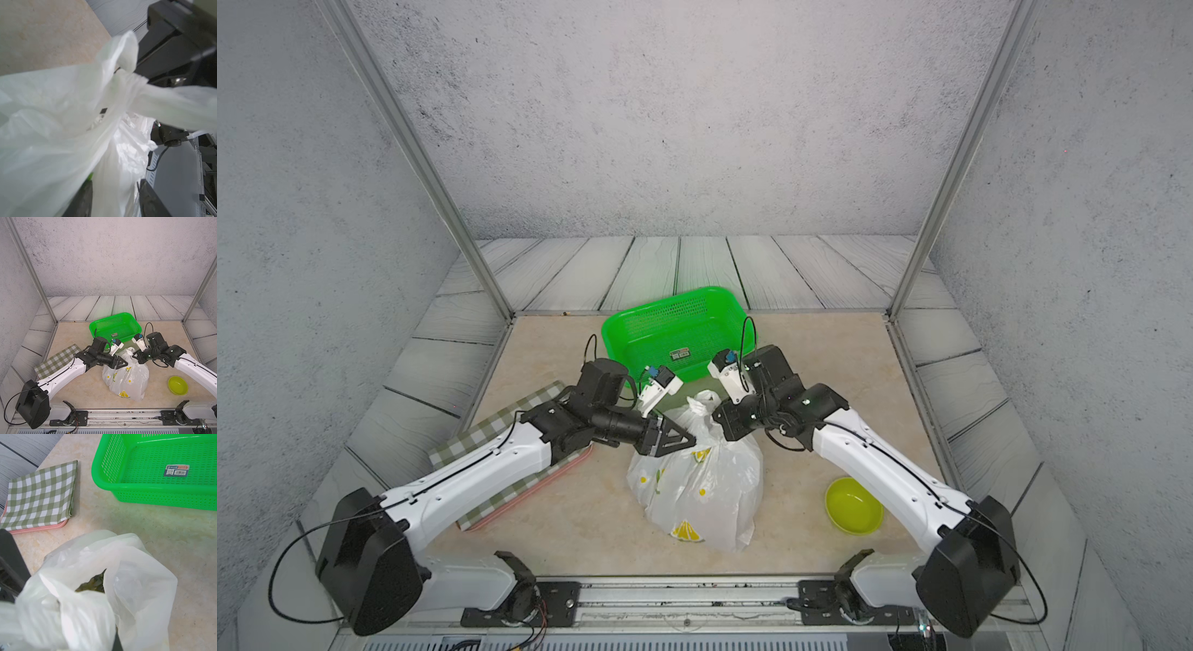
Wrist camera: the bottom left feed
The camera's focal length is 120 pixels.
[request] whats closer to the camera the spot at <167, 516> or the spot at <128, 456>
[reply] spot at <167, 516>
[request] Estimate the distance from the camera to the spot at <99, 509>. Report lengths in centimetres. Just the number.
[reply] 36.8
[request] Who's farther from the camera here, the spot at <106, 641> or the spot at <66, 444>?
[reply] spot at <66, 444>
